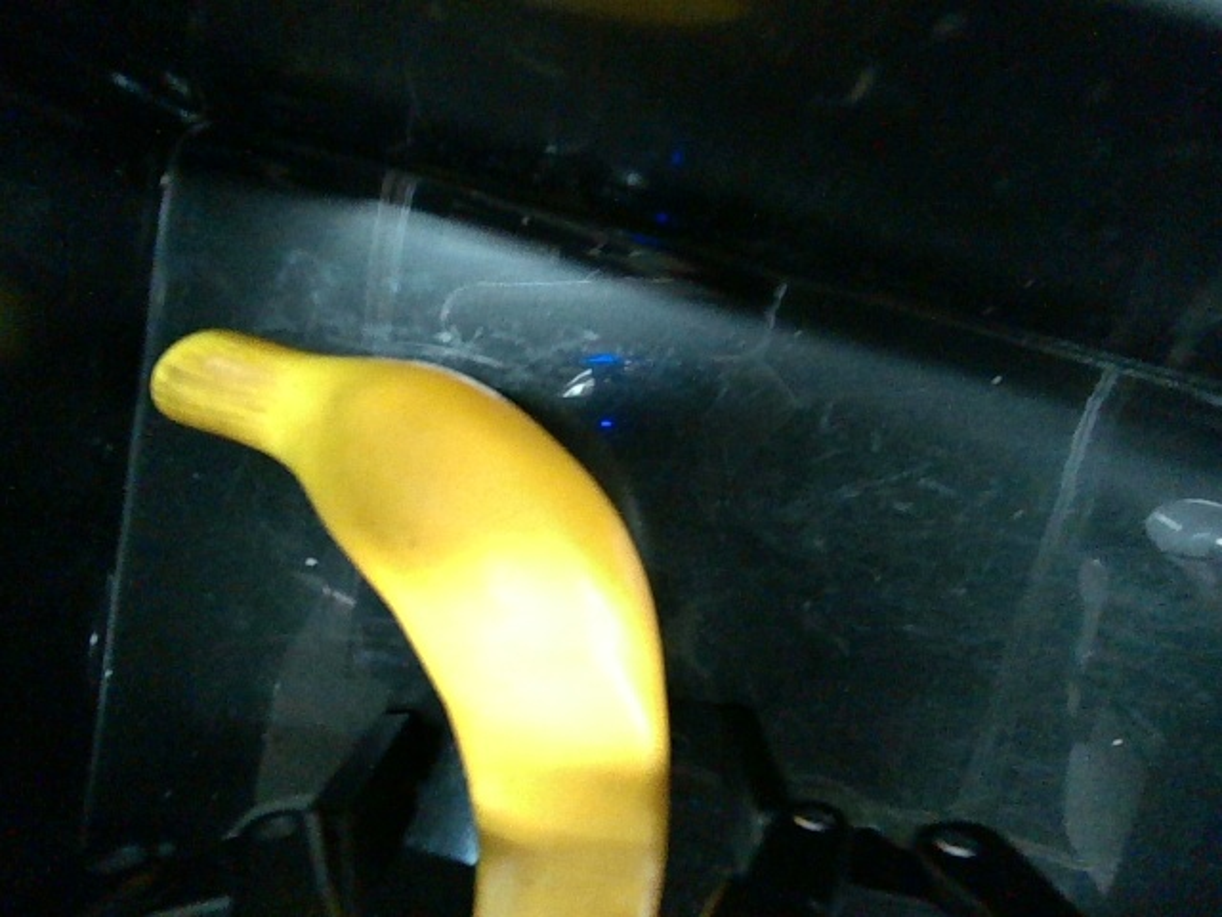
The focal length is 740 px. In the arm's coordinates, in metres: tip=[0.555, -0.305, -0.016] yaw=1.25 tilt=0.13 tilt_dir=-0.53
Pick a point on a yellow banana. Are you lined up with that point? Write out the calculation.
Yellow banana: at (497, 614)
Spot straight below the gripper: (570, 746)
Offset right in the image ≈ -0.005 m
Offset up in the image ≈ 0.050 m
Image right, in the arm's axes = (cos(yaw), sin(yaw)) = (cos(1.25), sin(1.25)) = (0.315, 0.949)
Image up, in the arm's axes = (-sin(yaw), cos(yaw)) = (-0.949, 0.315)
Move = offset right × image right + offset up × image up = -0.005 × (0.315, 0.949) + 0.050 × (-0.949, 0.315) = (-0.049, 0.011) m
Goal = tip + move = (0.555, -0.305) + (-0.049, 0.011) = (0.506, -0.294) m
Distance to move = √((-0.049)² + 0.011²) = 0.050 m
Lined up (within 0.02 m)? 0.050 ≥ 0.02, so no
